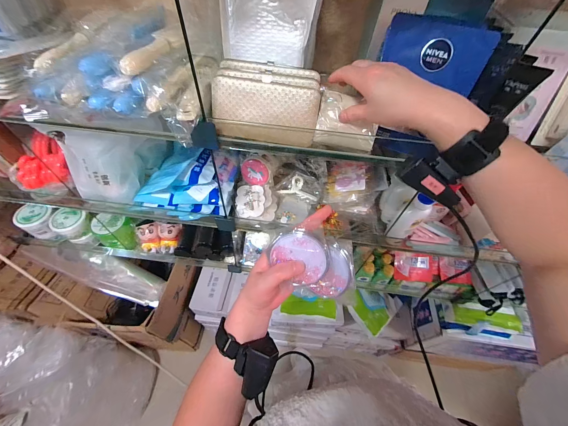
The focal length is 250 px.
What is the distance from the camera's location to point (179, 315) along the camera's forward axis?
3.310 feet

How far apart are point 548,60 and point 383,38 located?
0.254m

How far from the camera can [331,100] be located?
0.350m

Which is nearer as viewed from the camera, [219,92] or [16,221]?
[219,92]

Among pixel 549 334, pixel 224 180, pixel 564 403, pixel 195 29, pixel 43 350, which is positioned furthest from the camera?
pixel 43 350

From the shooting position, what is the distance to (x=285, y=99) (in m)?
0.348

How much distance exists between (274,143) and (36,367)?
45.86 inches

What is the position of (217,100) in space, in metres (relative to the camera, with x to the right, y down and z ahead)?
(-0.096, -0.162, 0.360)

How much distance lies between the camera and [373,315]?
3.059ft

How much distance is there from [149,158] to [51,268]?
677 millimetres

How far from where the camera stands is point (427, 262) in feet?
2.419

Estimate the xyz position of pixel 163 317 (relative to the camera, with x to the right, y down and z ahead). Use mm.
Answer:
(-426, 369, 887)

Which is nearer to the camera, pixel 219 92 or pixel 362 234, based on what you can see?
pixel 219 92

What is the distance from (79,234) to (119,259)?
0.198 m

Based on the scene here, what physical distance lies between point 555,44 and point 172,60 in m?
0.549

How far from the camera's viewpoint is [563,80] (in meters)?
0.375

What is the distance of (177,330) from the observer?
1.017 metres

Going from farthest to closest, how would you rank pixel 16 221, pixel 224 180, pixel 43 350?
pixel 43 350 > pixel 16 221 > pixel 224 180

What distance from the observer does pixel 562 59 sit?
0.361m

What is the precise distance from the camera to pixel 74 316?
802 mm

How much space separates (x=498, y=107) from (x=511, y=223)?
153mm

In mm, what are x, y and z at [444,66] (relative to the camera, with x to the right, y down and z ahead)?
(209, -191, 325)

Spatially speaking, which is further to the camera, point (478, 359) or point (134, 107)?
point (478, 359)
